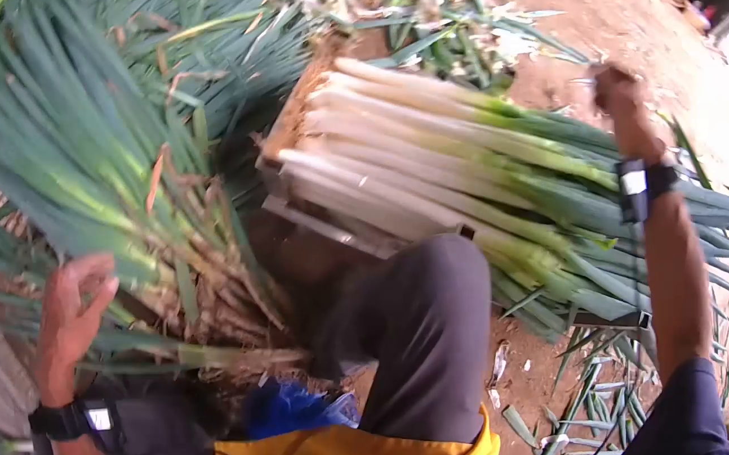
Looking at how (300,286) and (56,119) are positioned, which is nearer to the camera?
(56,119)

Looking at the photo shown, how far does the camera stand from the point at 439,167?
0.491 meters

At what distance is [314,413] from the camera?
684mm

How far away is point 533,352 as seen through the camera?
0.851 metres

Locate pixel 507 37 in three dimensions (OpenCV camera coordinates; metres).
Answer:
(0.515, -0.657, 1.017)

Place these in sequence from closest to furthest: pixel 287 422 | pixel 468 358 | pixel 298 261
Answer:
pixel 468 358, pixel 287 422, pixel 298 261

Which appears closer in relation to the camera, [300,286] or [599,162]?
[599,162]

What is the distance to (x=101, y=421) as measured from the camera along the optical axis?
0.694ft

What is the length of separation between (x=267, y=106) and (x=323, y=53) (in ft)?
0.718

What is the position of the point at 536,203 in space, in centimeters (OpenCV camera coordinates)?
(24.0, -2.9, 44.2)

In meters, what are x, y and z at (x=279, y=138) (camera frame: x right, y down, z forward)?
(-0.131, -0.134, 0.508)

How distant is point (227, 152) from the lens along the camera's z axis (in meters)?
0.656

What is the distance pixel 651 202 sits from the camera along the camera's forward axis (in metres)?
0.286

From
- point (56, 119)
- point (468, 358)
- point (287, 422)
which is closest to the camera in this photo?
point (468, 358)

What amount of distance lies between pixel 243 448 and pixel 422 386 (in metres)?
0.258

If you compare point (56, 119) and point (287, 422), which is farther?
point (287, 422)

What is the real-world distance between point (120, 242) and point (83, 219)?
0.276 ft

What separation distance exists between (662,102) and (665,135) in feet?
0.872

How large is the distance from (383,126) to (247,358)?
54.0 cm

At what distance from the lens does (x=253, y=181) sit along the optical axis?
0.708m

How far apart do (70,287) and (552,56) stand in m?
1.508

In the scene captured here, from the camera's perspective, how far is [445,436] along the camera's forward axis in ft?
1.177

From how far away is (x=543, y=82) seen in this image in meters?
1.028
